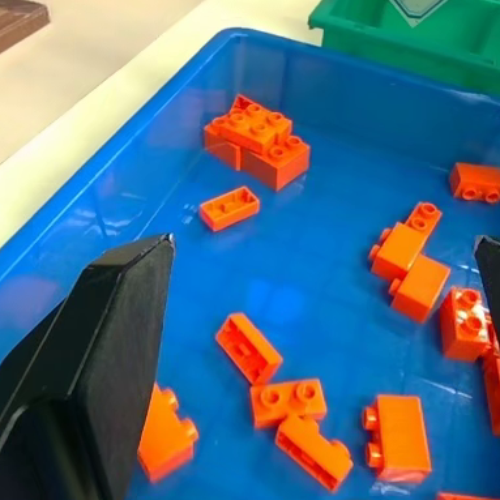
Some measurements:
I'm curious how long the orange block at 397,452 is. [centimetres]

~3.2 cm

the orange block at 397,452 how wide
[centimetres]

~2.1 cm

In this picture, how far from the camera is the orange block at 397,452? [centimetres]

~20.1 cm

